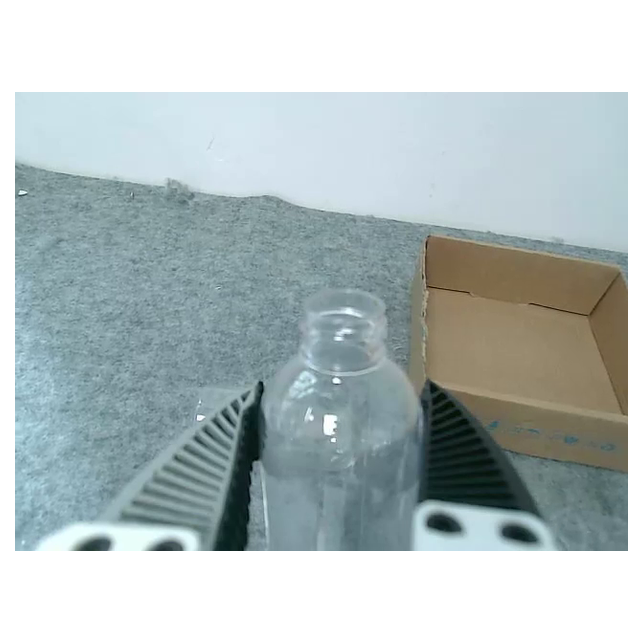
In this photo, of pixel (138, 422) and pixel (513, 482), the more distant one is pixel (138, 422).
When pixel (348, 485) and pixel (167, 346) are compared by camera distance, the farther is pixel (167, 346).
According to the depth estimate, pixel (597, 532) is 26 cm from the camera.
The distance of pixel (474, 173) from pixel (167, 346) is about 38 cm.
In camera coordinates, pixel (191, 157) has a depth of 51 cm.
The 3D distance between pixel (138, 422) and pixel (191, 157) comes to 34 cm.
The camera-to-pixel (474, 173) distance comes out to 48 cm.
